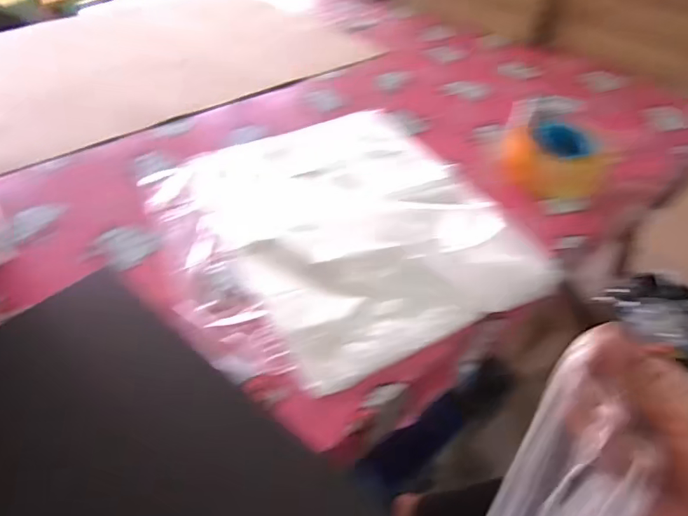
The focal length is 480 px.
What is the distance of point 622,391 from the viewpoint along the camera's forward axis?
0.793 feet

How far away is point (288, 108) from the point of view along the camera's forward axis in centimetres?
80.1

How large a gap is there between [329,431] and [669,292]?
1.189 m

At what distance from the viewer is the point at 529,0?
1028 millimetres

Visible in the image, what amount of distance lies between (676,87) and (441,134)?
20.35 inches

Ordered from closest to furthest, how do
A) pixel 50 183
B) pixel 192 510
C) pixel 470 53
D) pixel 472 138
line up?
pixel 192 510 < pixel 50 183 < pixel 472 138 < pixel 470 53

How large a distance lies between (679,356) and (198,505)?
3.615ft

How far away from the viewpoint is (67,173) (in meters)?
0.688

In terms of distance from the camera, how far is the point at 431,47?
1.078 metres

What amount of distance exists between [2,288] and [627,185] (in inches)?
31.78

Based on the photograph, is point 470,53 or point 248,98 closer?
point 248,98

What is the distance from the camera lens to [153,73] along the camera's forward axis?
37.74 inches

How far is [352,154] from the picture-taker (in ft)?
2.370

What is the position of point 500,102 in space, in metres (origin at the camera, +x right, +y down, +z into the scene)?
(0.263, -0.262, 0.811)

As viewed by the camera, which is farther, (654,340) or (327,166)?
(654,340)

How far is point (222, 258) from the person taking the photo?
56.6 cm

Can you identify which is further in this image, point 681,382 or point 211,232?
point 211,232

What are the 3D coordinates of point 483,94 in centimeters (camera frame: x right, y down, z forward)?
(24.4, -28.6, 84.2)

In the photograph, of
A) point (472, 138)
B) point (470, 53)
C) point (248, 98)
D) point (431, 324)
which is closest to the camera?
point (431, 324)

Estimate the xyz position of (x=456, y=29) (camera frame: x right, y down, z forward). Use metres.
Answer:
(0.258, -0.525, 1.107)

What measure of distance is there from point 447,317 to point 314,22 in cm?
92.9

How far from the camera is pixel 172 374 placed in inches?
22.59

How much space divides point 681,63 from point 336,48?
68.4 cm
